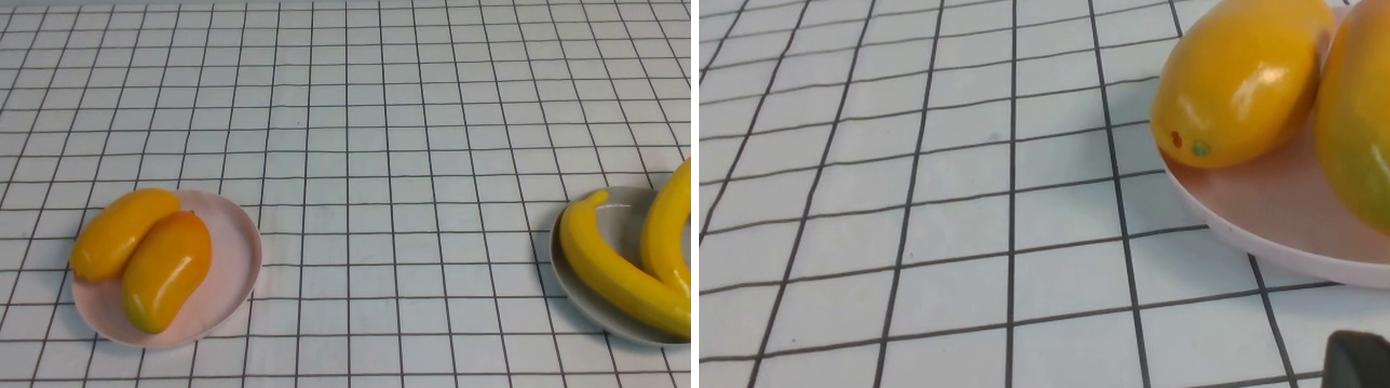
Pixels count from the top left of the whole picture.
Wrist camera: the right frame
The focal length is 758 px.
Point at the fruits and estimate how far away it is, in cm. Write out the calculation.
Pixel: (1245, 72)
Opposite edges: (1170, 54), (1310, 96)
Size in pixels = √((1310 − 1170)² + (96 − 54)²) = 146 px
True size ≈ 6.0 cm
Distance from the camera = focal length × true size ÷ size in pixels = 758 × 6.0 ÷ 146 = 31.2 cm
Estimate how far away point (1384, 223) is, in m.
0.27
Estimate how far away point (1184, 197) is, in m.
0.31
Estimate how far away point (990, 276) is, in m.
0.31
